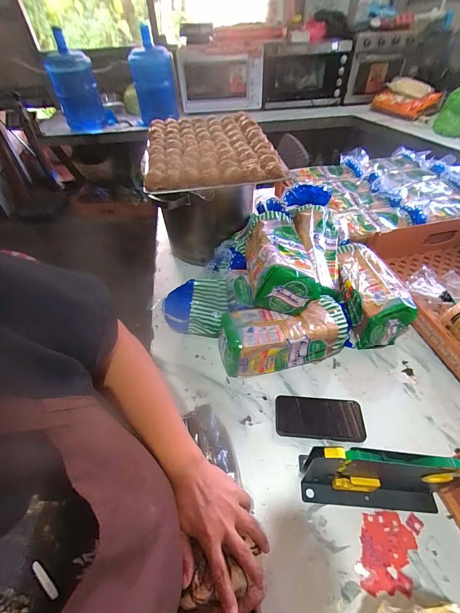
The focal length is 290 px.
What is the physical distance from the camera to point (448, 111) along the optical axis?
1.897 m

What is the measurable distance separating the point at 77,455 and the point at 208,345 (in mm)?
507

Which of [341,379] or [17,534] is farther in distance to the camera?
[341,379]

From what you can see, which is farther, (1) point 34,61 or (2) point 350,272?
(1) point 34,61

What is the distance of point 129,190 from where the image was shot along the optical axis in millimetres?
2355

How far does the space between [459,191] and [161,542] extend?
126.5 cm

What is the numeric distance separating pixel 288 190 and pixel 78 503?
2.662ft

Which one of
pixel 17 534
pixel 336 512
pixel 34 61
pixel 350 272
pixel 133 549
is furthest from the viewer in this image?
pixel 34 61

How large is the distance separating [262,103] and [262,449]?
2582mm

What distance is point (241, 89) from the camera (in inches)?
84.58

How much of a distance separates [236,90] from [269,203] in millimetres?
1898

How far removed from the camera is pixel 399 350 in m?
0.687

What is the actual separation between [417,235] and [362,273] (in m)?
0.277

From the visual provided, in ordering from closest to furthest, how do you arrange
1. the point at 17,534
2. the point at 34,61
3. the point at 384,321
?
the point at 17,534, the point at 384,321, the point at 34,61

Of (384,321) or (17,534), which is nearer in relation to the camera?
(17,534)

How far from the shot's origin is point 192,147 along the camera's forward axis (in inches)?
29.86

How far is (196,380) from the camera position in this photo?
64.8 centimetres

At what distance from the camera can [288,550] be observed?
443 millimetres

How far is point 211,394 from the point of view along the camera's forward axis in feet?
2.039

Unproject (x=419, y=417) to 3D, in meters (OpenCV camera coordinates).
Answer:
(0.377, 0.221, 0.573)

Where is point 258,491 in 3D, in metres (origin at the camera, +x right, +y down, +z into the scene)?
(0.049, 0.318, 0.497)

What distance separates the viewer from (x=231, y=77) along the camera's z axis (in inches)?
79.85

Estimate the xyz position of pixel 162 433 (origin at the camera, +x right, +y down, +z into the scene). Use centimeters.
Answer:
(-9.0, 17.1, 38.8)
